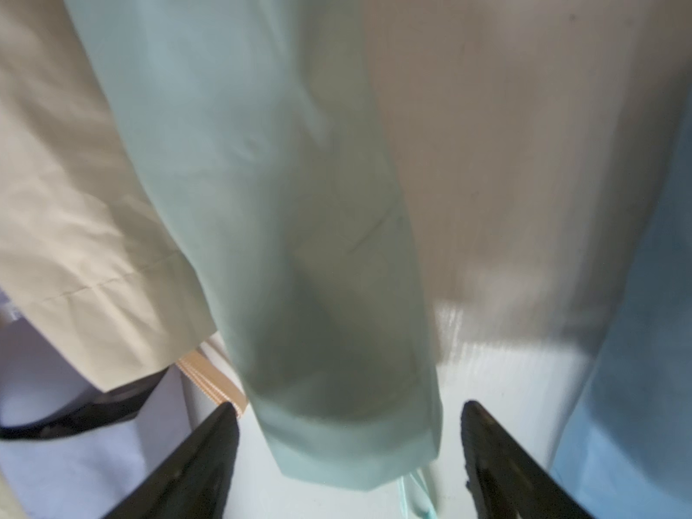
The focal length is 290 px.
In camera coordinates, the spot at (405, 28) has a depth of 3.4 inches.
The distance from the camera to the spot at (543, 431) minus the distance to the spot at (594, 34) comes out to 1.9 inches.
The actual distance between the spot at (40, 198) and the spot at (161, 118) is close to 1.7 inches.
Checking the spot at (166, 257) against the spot at (161, 118), the one with less depth is the spot at (161, 118).
The range from the camera to the spot at (40, 198) is 3.0 inches.
